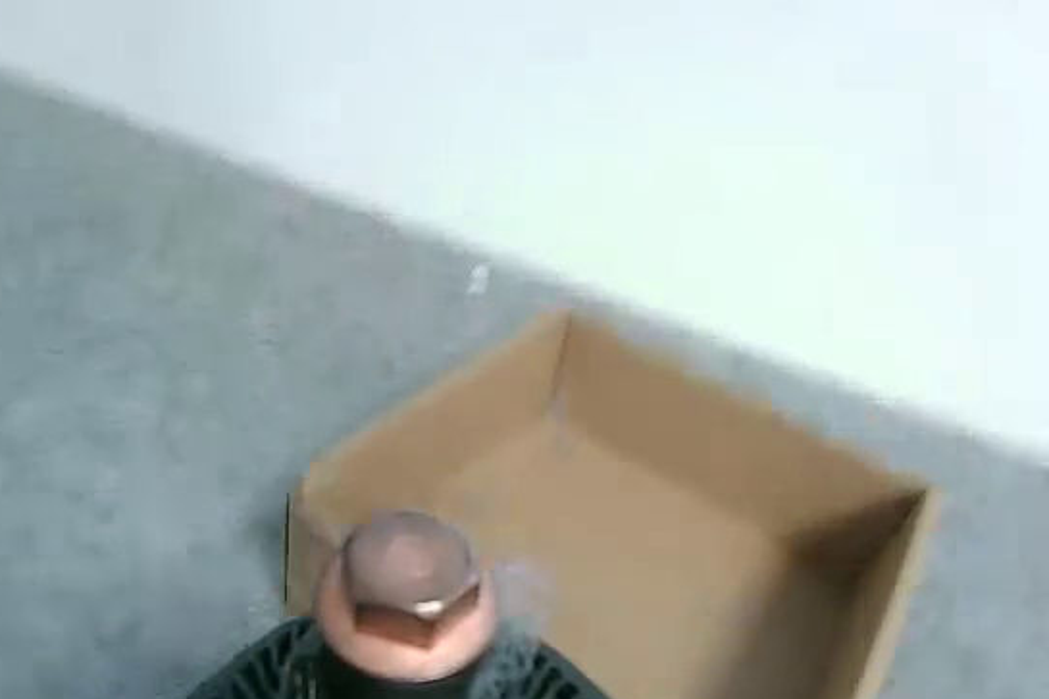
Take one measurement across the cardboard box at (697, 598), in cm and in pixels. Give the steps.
Real span ≈ 15.3 cm
Opposite edges: (380, 422), (875, 697)
Span in the image = √((875 - 380)² + (697 - 422)²) = 566 px
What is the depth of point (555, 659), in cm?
11.1
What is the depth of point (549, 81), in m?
0.425
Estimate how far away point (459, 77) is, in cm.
44.2
